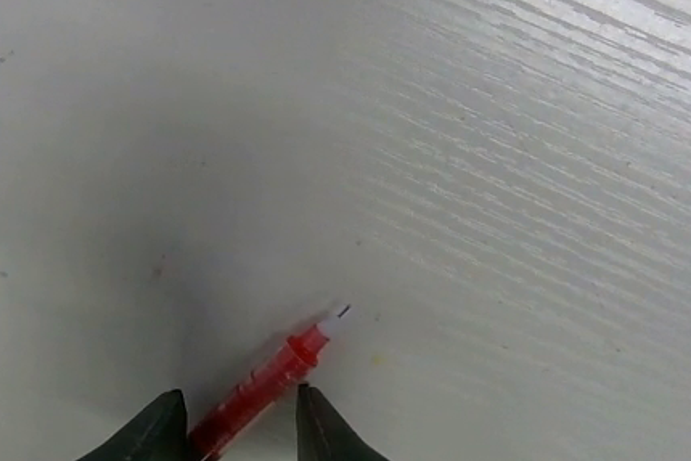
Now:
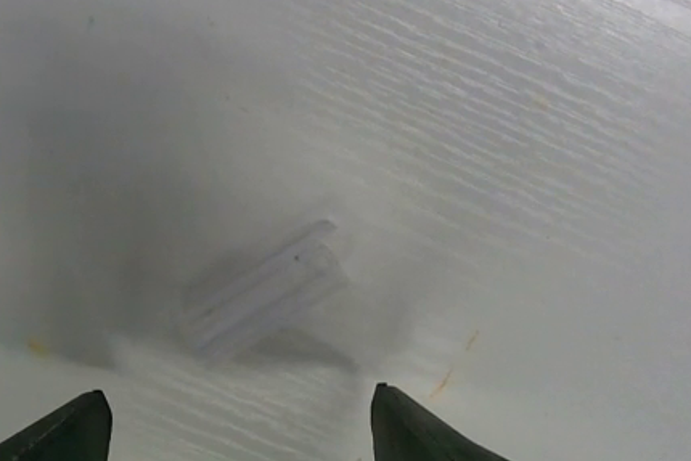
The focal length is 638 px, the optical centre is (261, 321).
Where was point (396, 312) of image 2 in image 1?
out of view
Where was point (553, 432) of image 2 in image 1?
out of view
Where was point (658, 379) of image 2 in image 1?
out of view
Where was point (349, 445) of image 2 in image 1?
out of view
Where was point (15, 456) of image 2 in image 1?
on the gripper
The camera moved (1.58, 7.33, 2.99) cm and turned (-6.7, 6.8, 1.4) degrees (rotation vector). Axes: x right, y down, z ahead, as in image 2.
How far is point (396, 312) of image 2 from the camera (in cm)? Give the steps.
In image 1: out of view, so can't triangulate
Depth by eye ≈ 15.4 cm
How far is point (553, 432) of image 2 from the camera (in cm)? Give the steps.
In image 1: out of view, so can't triangulate
Depth by eye ≈ 16.8 cm
